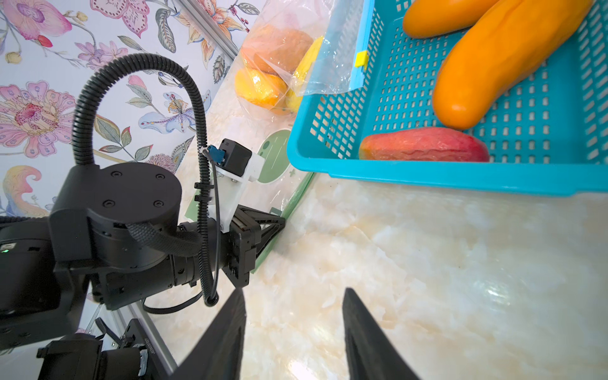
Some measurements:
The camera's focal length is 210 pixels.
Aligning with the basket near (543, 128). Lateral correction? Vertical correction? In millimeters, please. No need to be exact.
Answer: 233 millimetres to the right and 40 millimetres up
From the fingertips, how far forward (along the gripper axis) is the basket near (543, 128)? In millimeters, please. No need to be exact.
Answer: 141 millimetres
